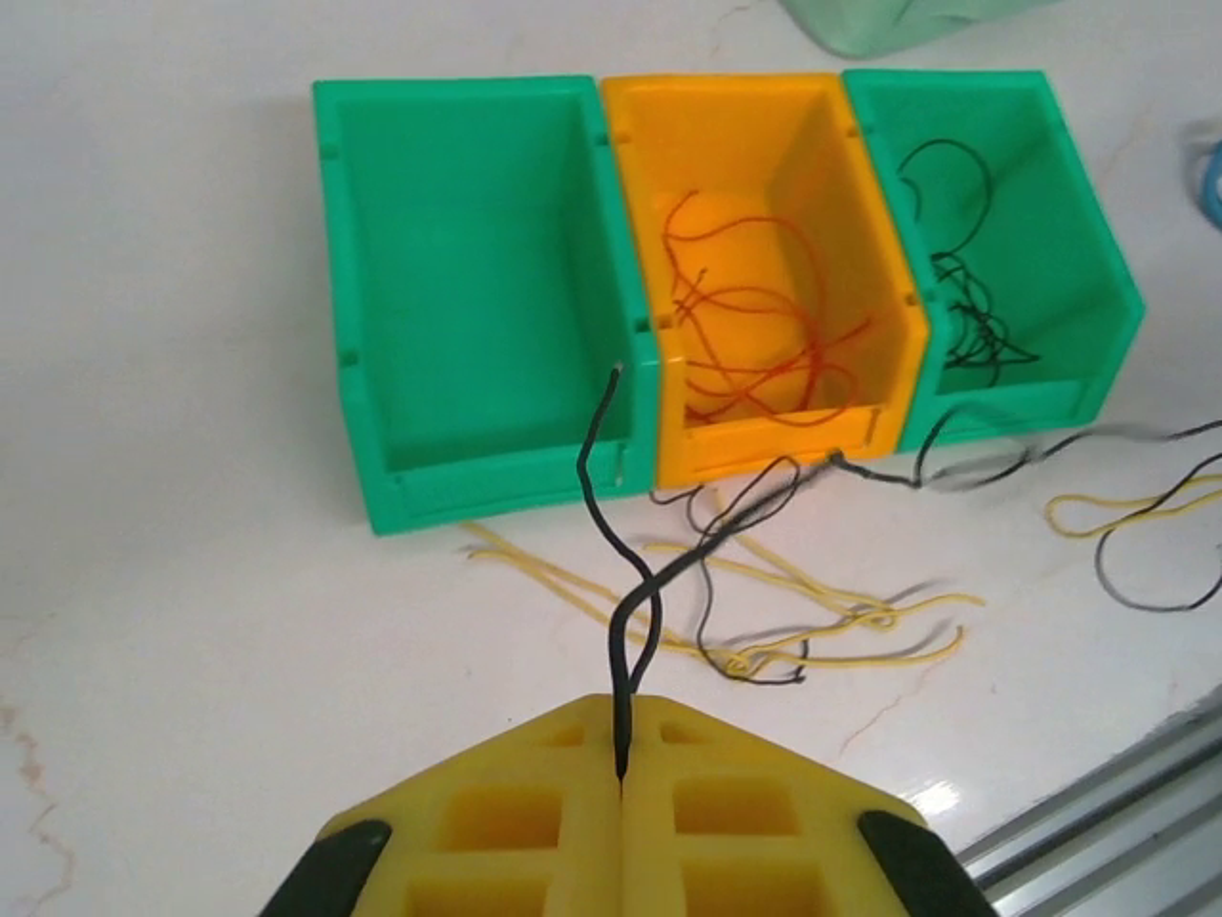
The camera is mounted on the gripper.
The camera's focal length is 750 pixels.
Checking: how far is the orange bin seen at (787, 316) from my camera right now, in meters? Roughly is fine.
0.40
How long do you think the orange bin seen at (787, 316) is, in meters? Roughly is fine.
0.18
